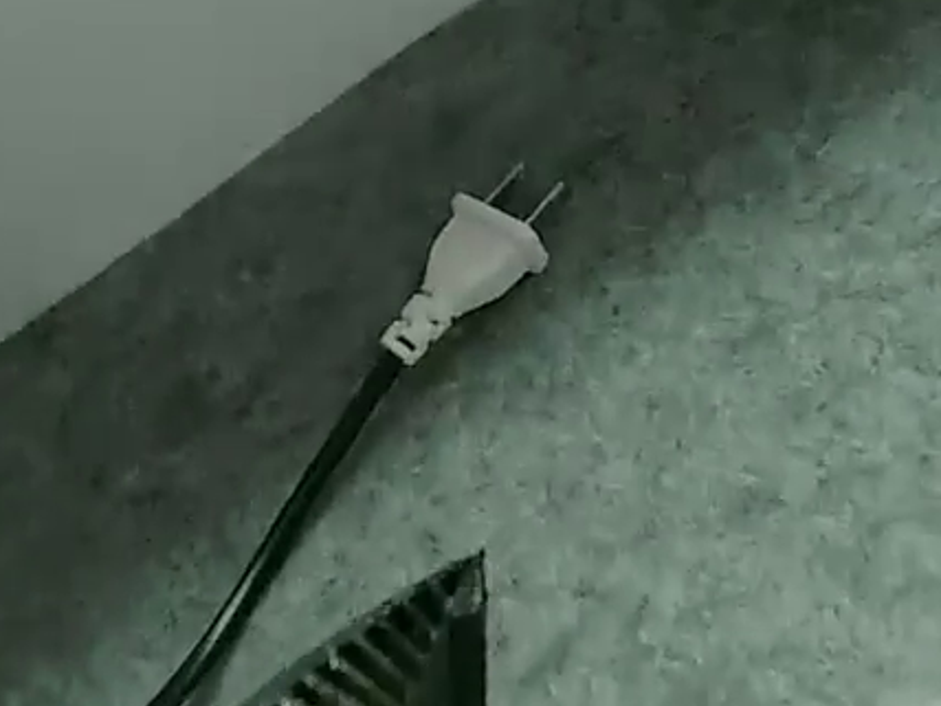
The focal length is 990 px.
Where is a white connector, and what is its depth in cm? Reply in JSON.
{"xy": [484, 247], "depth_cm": 20.5}
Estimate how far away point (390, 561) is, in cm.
19.8
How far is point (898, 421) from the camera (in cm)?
17.4
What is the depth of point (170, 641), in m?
0.209
